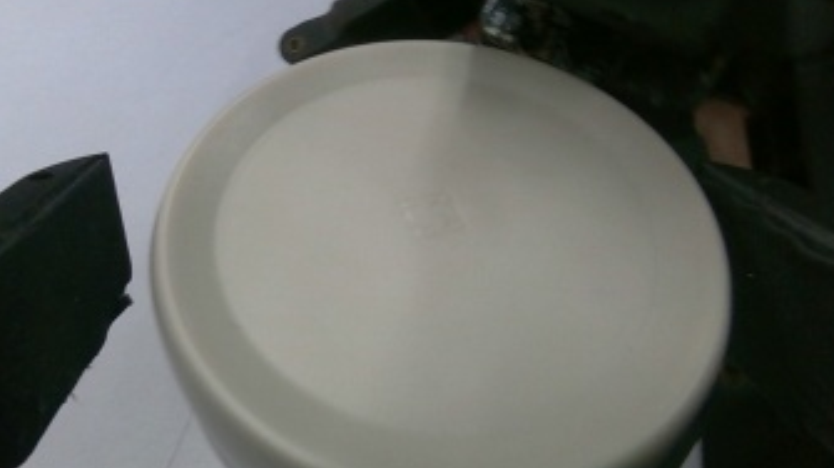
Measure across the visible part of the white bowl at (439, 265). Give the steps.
Real size: about 7.6 cm
Opposite edges: (155, 282), (728, 282)
Size in the image = 728 - 155 = 573 px
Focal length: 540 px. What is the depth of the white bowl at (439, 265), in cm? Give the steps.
Distance = focal length * real size / size in the image = 540 * 7.6 / 573 = 7.2 cm
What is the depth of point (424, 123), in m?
0.09
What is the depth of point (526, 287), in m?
0.07
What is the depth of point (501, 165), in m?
0.08
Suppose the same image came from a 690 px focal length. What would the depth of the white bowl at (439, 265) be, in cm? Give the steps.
Distance = focal length * real size / size in the image = 690 * 7.6 / 573 = 9.2 cm
